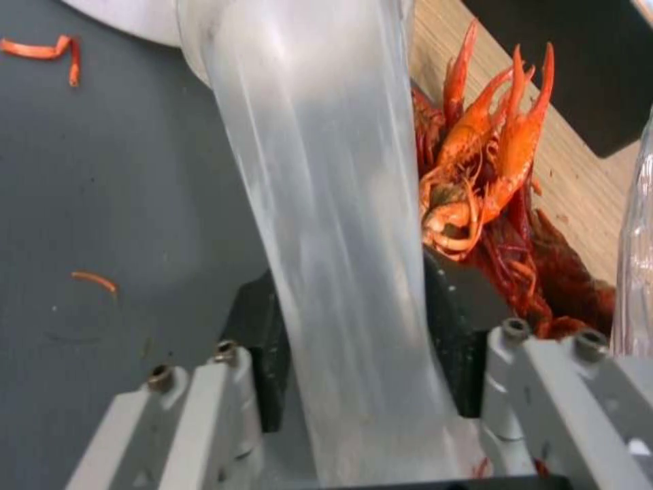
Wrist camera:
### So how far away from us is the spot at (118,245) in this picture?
0.123 meters.

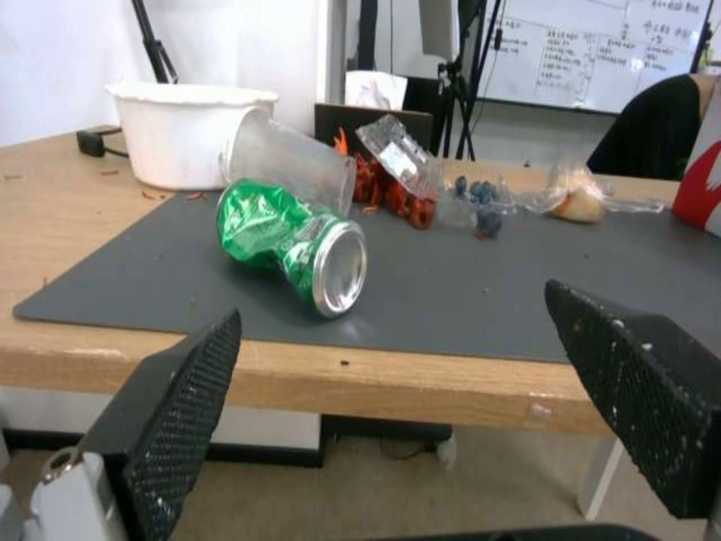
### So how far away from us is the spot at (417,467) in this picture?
1.182 meters.

